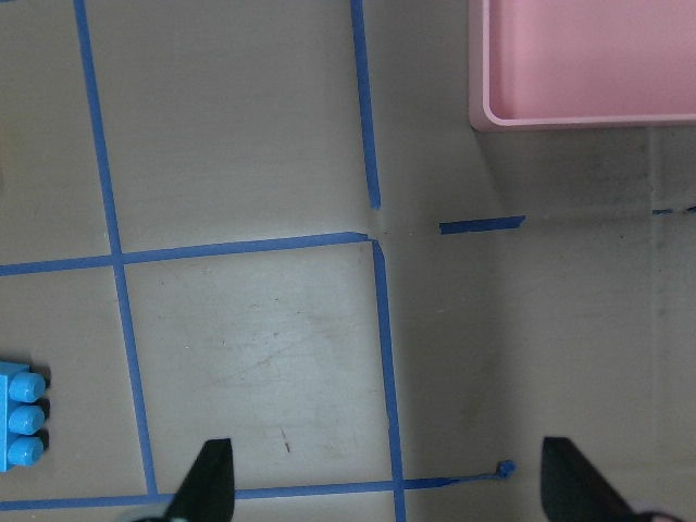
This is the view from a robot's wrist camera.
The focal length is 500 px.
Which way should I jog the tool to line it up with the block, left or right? left
